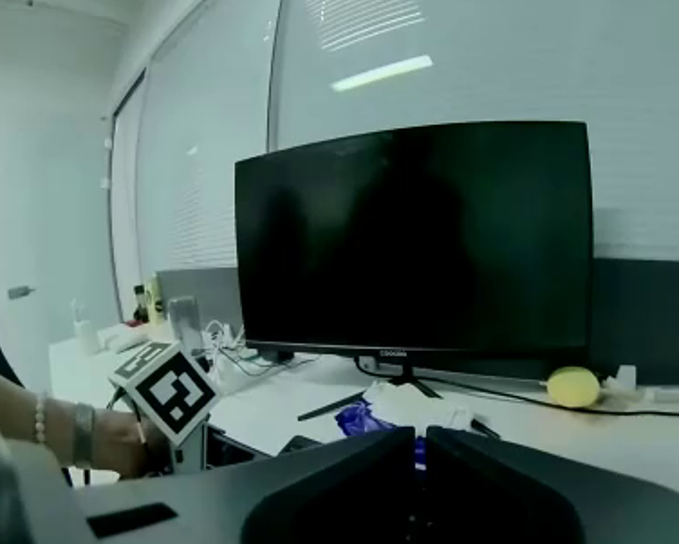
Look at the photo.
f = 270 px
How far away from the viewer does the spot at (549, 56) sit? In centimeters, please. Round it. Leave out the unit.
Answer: 37
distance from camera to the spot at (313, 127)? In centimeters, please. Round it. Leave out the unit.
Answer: 73
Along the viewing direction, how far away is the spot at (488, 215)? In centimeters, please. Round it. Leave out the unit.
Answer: 35
